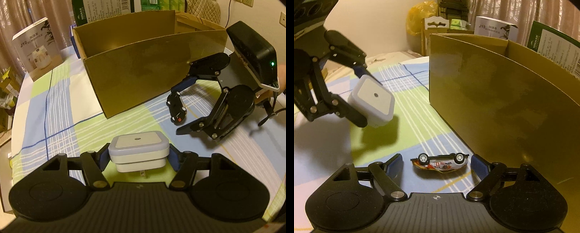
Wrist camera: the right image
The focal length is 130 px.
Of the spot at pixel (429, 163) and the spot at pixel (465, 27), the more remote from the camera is the spot at pixel (465, 27).
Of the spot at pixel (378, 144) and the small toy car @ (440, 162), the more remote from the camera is the spot at pixel (378, 144).
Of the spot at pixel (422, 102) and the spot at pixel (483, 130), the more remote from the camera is the spot at pixel (422, 102).
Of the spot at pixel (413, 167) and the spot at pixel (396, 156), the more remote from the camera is the spot at pixel (413, 167).
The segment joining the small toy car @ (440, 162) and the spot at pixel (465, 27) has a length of 144.3cm.
